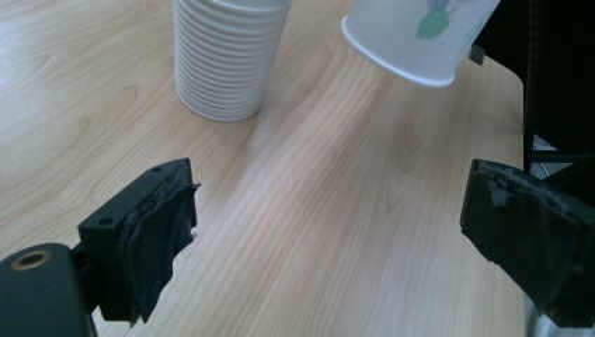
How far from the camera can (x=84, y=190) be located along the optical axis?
0.186m

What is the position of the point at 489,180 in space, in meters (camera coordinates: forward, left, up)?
(0.072, -0.046, -0.003)

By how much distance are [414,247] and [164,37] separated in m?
0.280

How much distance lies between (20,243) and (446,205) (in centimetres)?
29.9

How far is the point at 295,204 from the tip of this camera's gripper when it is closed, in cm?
11.2

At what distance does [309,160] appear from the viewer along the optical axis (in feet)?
0.816

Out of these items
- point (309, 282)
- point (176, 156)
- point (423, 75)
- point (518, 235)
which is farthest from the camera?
point (176, 156)

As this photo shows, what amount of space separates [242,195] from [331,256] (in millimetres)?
75

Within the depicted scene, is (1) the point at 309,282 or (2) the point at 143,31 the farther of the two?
(2) the point at 143,31

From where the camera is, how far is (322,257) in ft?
0.681

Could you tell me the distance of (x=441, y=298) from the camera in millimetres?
218

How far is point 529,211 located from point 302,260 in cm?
15.7

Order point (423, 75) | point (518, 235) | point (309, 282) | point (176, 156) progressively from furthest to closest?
point (176, 156)
point (309, 282)
point (423, 75)
point (518, 235)

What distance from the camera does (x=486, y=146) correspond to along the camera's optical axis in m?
0.330

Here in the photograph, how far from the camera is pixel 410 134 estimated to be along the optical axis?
0.996ft

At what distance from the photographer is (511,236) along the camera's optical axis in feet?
0.214

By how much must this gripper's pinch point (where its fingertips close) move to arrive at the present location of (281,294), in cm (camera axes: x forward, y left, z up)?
(7.4, 1.9, -7.0)

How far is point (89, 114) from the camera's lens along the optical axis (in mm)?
213

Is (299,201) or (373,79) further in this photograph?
(373,79)

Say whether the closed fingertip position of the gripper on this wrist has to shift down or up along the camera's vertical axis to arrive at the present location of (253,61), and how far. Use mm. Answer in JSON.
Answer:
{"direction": "up", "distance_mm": 78}

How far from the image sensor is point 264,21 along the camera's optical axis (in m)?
0.180

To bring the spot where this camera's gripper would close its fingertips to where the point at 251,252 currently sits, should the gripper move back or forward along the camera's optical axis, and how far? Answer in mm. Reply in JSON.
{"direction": "forward", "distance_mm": 82}

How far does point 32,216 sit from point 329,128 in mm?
215

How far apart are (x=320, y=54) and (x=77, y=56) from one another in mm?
221

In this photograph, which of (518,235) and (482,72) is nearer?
(518,235)

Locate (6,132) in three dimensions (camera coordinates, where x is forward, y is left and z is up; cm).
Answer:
(19.0, 18.3, 2.3)

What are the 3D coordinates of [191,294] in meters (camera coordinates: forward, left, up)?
(0.173, 0.060, -0.071)
